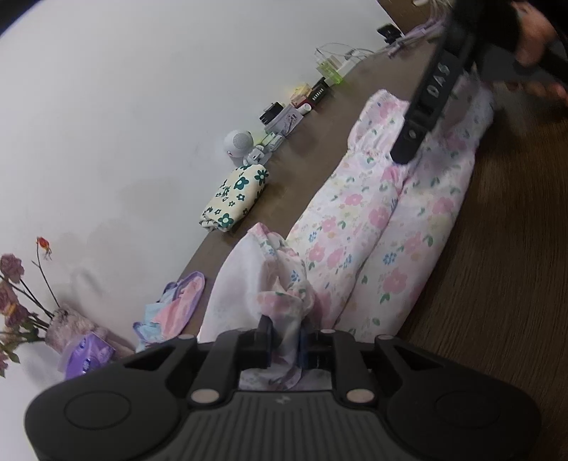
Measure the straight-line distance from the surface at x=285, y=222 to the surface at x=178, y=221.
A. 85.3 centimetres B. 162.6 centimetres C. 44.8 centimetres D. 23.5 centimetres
C. 44.8 centimetres
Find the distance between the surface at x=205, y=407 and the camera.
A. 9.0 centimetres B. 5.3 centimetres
B. 5.3 centimetres
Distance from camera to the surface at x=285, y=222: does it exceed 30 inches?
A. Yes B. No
B. No
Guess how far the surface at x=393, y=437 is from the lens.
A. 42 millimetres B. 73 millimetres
A. 42 millimetres
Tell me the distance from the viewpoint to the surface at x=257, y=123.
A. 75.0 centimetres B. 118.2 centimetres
A. 75.0 centimetres
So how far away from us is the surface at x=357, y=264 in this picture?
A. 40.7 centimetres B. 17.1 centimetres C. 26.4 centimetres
B. 17.1 centimetres
